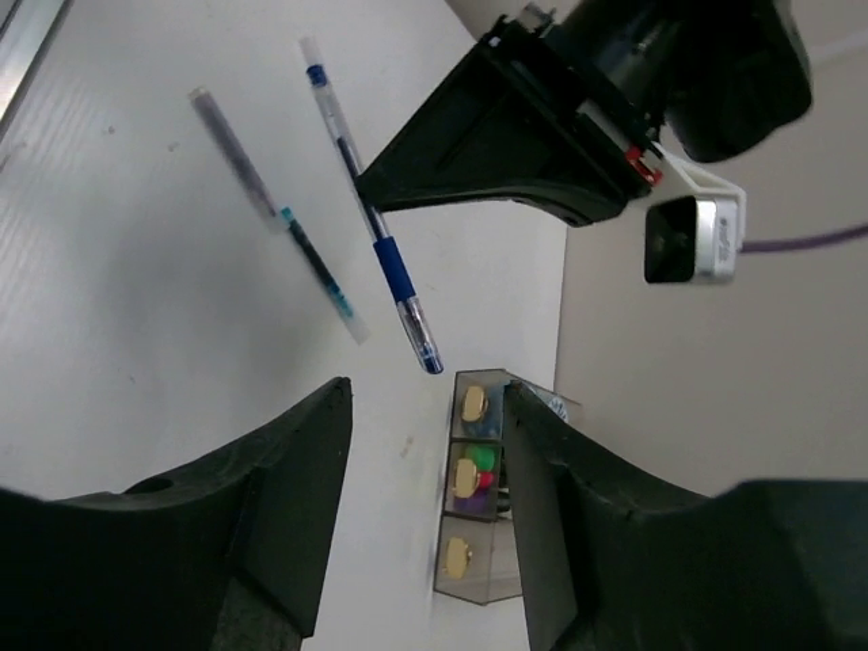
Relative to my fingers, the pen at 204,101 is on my left.
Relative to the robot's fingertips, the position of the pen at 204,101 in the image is higher.
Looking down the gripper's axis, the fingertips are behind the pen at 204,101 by 0.298 m.
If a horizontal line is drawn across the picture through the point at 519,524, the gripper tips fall above it.
